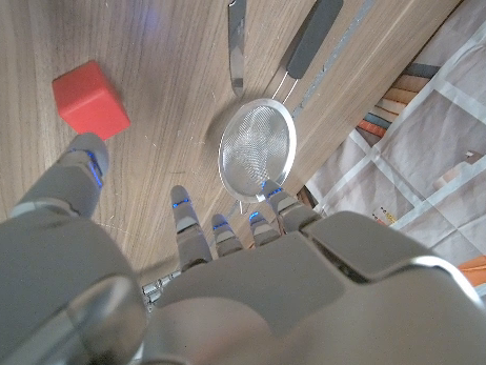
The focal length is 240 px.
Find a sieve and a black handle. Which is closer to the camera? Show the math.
Sieve: pixel (257, 147), depth: about 36.3 cm
Black handle: pixel (320, 20), depth: about 27.3 cm
Depths: 27.3 < 36.3
Closer: black handle
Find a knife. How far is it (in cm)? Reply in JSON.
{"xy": [238, 73], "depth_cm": 28.5}
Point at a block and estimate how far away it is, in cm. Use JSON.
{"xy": [90, 109], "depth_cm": 18.9}
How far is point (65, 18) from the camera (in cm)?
17.5
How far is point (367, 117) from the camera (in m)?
0.559
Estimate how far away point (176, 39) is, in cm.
22.3
